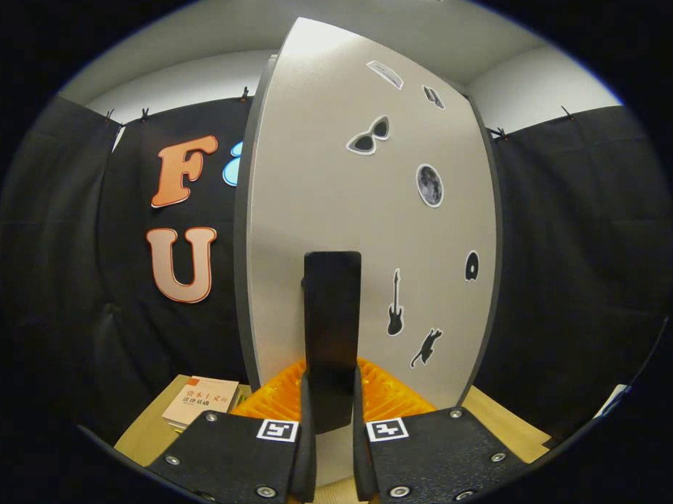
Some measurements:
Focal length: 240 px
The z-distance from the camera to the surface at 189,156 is 68 cm.
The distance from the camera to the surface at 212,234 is 67 cm.
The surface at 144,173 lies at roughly 64 cm from the camera.
